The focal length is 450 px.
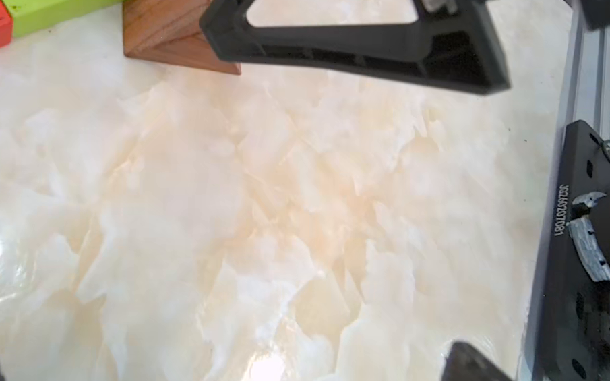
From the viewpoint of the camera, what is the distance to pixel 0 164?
144mm

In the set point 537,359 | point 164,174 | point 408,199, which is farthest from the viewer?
point 537,359

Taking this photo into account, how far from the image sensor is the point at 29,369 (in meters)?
0.14

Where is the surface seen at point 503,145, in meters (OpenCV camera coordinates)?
(0.129, -0.031, 0.331)

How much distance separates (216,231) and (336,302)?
6.1 cm

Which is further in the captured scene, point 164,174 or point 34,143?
point 164,174

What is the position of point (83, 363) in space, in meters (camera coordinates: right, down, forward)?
(-0.072, 0.052, 0.146)

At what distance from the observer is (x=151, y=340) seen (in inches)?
6.34

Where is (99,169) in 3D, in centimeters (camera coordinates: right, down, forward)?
(-7.9, -0.7, 16.5)

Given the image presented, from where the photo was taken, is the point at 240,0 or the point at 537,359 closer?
the point at 240,0

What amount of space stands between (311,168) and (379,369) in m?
0.09

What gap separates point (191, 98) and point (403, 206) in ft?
0.41

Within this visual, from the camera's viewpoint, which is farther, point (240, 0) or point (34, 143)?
point (34, 143)

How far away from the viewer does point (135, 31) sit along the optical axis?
7.15 inches

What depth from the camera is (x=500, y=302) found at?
27.5 centimetres

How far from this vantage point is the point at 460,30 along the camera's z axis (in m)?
0.10

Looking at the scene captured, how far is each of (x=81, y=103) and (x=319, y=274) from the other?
0.12 m

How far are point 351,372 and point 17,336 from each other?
5.12 inches

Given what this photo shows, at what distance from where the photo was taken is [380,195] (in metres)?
0.25

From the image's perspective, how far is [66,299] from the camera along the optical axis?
0.15 meters

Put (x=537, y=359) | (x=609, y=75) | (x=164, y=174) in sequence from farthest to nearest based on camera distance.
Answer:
(x=609, y=75) > (x=537, y=359) > (x=164, y=174)

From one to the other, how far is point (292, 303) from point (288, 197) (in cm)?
4.3

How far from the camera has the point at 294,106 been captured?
0.23 metres
